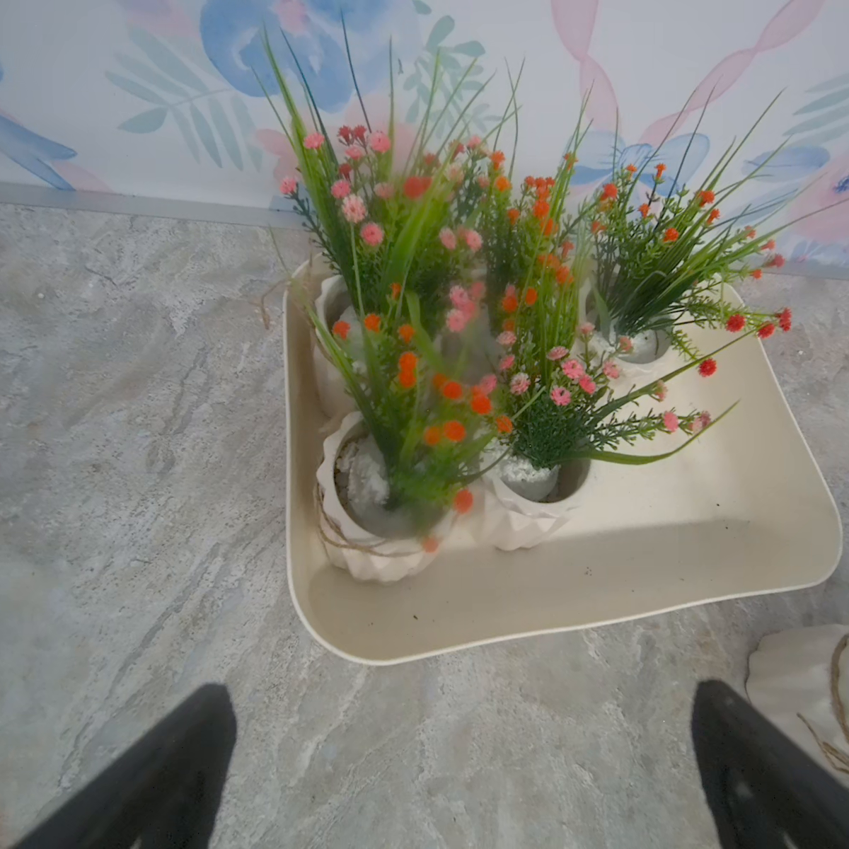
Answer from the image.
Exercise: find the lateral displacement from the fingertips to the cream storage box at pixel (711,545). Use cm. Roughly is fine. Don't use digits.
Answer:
right by twenty centimetres
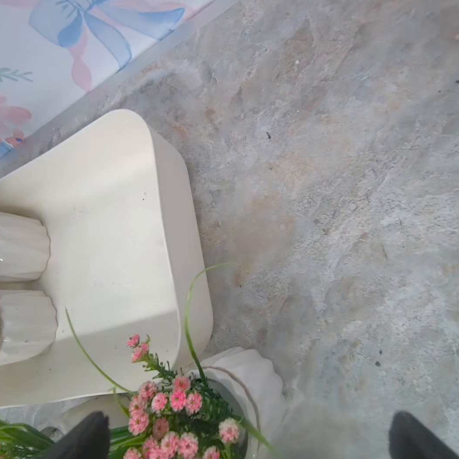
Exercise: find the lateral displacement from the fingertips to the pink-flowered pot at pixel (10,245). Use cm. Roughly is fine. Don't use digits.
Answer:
left by thirty-two centimetres
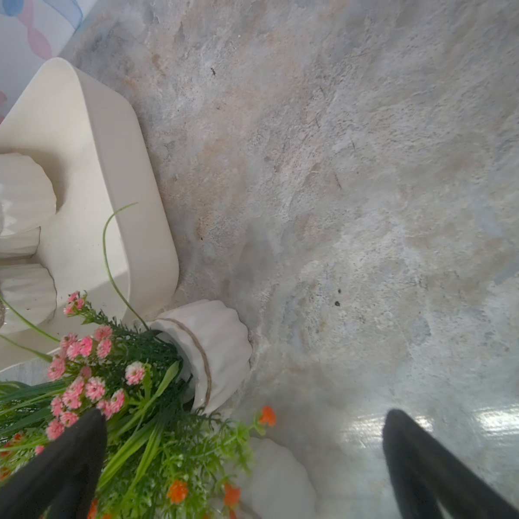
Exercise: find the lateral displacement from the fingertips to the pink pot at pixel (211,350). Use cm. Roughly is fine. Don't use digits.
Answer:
left by three centimetres
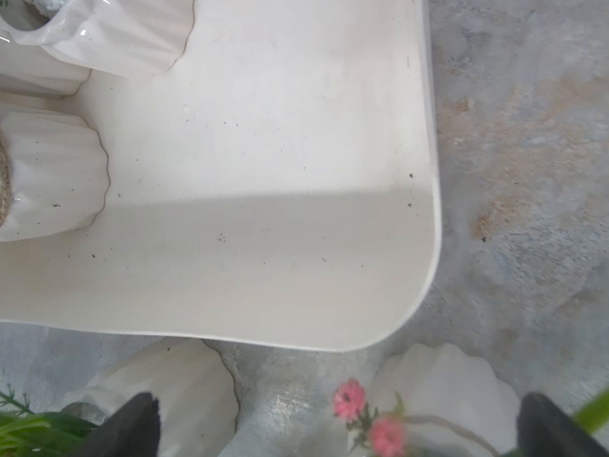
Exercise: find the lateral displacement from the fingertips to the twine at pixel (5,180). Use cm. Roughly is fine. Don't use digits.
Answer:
left by twenty-one centimetres
